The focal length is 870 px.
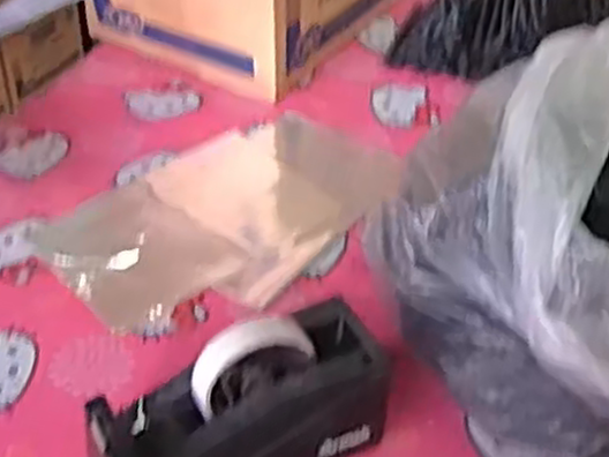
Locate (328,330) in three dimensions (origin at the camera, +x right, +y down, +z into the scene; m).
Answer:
(0.016, 0.072, 0.616)

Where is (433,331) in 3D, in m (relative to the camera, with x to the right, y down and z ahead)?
(0.094, 0.076, 0.641)

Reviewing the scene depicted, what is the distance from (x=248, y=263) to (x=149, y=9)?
1.276ft

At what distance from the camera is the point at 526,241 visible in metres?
0.552

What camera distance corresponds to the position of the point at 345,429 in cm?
60.3

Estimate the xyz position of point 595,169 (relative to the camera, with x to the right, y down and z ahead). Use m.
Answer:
(0.189, -0.039, 0.575)

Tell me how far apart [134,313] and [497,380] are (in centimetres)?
30.6

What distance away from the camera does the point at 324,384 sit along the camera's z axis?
0.577m

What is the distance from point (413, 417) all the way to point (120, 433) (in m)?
0.229

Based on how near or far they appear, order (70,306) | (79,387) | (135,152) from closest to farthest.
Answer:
(79,387), (70,306), (135,152)

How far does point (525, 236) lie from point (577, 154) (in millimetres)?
73

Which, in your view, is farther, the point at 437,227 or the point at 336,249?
the point at 336,249

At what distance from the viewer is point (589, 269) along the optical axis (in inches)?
21.62

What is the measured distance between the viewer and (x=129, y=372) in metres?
0.688

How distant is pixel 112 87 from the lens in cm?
102.3

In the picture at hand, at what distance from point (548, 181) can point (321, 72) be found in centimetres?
51.9

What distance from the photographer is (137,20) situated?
3.409 ft

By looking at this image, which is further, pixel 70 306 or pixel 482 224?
pixel 70 306

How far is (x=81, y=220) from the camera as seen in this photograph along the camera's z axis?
2.784ft

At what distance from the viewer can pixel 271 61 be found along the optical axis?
0.955m

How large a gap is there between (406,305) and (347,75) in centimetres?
46.1

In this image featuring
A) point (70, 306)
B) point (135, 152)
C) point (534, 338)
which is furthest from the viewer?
point (135, 152)

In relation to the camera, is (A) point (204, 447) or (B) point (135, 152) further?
(B) point (135, 152)
